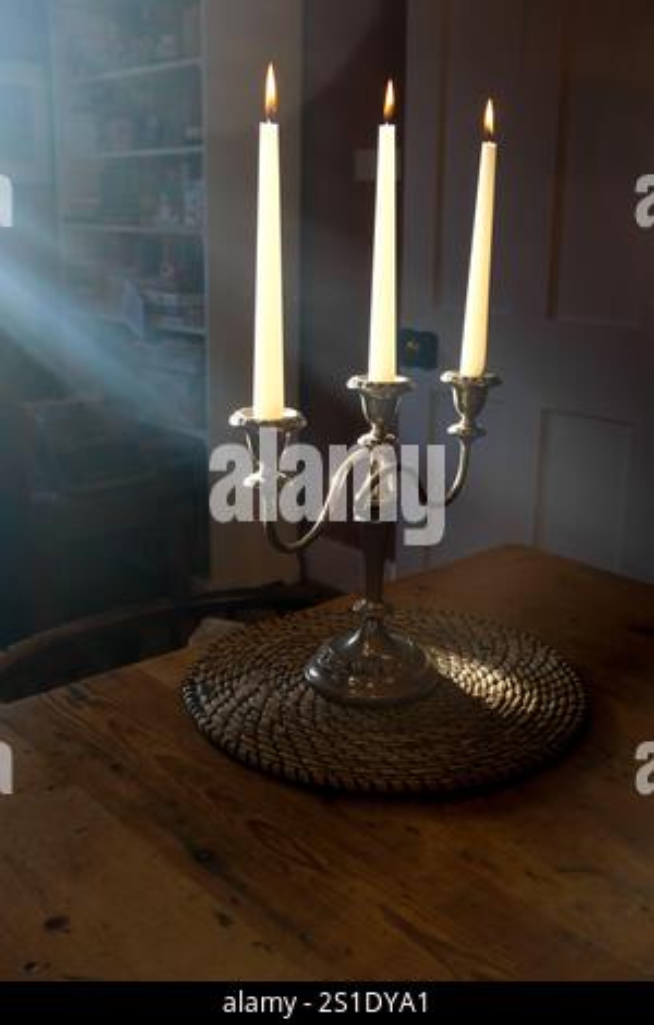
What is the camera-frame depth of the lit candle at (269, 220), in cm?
81.5
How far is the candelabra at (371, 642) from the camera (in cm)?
99.6
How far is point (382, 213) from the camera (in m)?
0.839
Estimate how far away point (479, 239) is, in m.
0.969
